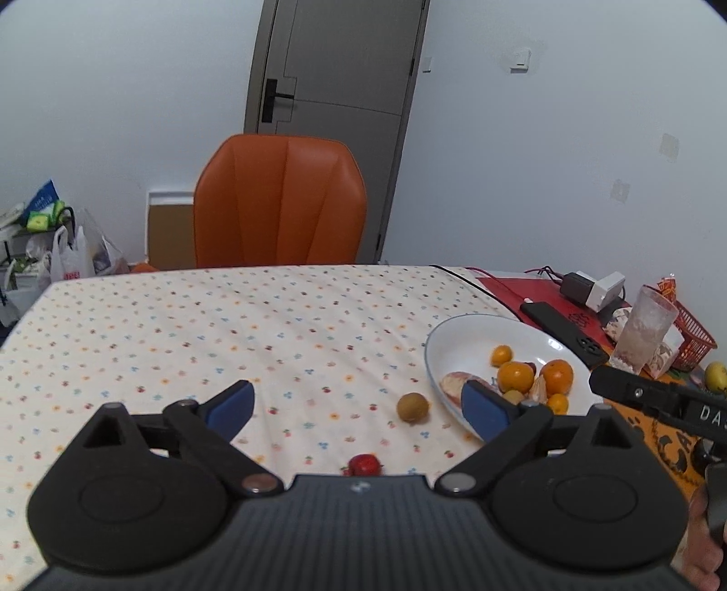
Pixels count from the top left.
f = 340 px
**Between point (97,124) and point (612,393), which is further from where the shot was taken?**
point (97,124)

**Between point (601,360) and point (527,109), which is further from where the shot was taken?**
point (527,109)

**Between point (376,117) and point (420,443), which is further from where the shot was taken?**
point (376,117)

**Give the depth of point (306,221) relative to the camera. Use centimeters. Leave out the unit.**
95.0

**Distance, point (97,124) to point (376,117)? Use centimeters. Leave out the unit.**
155.9

